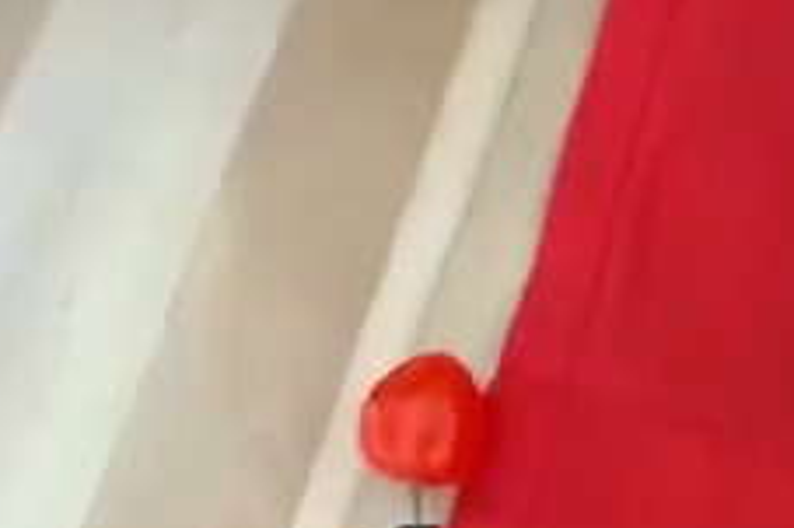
Side to side, the width of the small red fruit is about 2.2 cm.
The range from the camera to the small red fruit is 20.3 cm.
